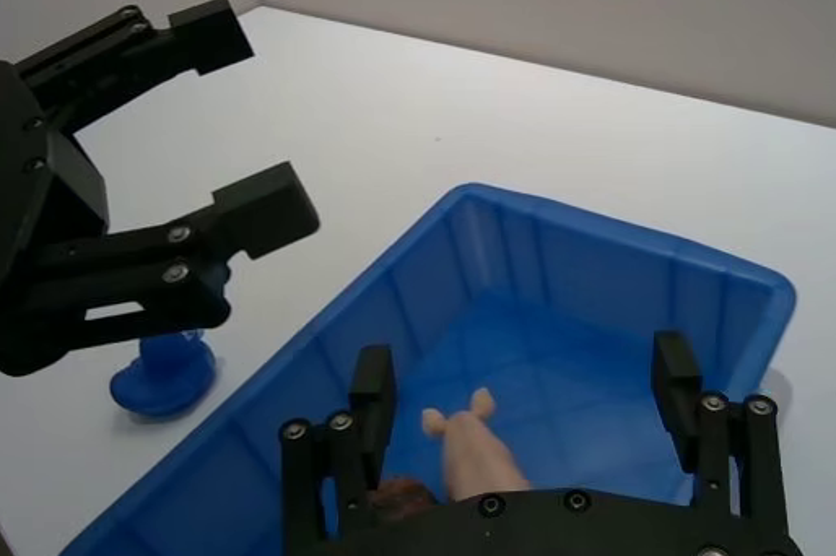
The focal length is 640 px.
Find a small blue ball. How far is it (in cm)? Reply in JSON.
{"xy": [158, 374], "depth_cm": 33.6}
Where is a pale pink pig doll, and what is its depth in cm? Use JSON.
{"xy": [477, 456], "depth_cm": 24.1}
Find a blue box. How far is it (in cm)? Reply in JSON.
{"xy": [636, 247], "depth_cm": 29.4}
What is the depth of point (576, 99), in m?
0.53
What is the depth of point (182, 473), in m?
0.24
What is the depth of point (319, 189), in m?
0.50
